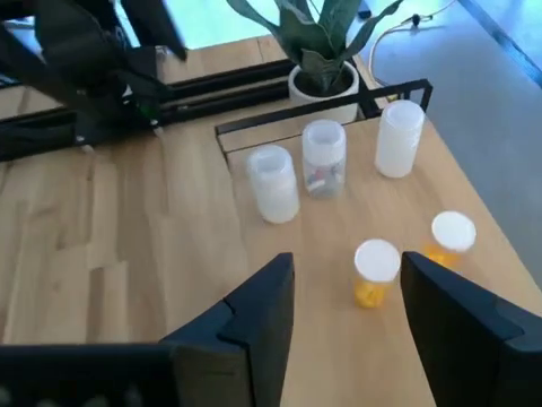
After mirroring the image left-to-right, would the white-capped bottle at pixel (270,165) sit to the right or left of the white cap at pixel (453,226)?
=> right
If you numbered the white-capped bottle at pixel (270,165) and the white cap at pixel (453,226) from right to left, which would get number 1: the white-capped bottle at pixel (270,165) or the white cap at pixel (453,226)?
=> the white cap
